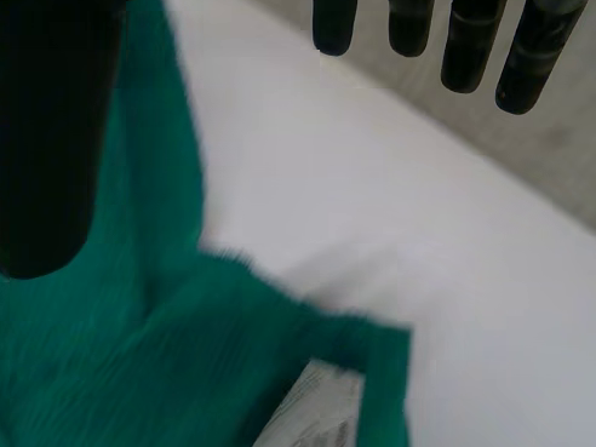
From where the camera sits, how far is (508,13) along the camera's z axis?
1.866 feet

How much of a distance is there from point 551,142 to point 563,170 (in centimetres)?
3.8

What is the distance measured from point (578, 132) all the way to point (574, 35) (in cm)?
11.2

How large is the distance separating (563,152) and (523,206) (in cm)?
9.7

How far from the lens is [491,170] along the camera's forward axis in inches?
24.02

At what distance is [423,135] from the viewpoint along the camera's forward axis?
61.1cm

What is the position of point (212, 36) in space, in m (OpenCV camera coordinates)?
(-0.106, -0.232, 0.594)

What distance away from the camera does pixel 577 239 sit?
0.538 m

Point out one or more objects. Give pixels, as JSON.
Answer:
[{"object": "towel", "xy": [79, 394]}]

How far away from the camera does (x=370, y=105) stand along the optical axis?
612mm

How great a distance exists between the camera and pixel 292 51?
0.667 meters

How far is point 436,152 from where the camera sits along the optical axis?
1.907ft

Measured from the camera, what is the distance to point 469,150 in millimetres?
636

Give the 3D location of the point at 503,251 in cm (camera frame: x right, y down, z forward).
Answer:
(19.9, 2.7, 45.4)

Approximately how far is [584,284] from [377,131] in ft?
0.892
